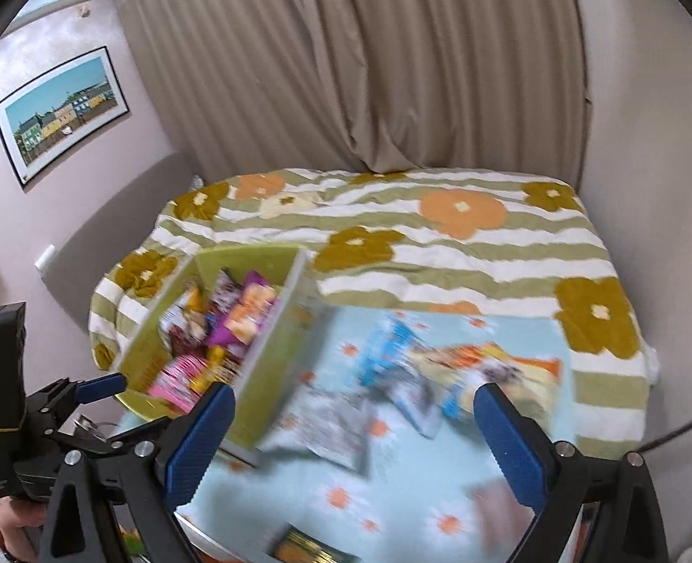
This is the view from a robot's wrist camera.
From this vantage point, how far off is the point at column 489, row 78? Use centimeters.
93.5cm
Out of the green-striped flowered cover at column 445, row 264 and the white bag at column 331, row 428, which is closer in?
The white bag
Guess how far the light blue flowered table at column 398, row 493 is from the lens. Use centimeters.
25.6cm
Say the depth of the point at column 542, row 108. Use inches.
36.2in
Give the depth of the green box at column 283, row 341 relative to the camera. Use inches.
14.2in
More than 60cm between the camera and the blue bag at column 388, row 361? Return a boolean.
False
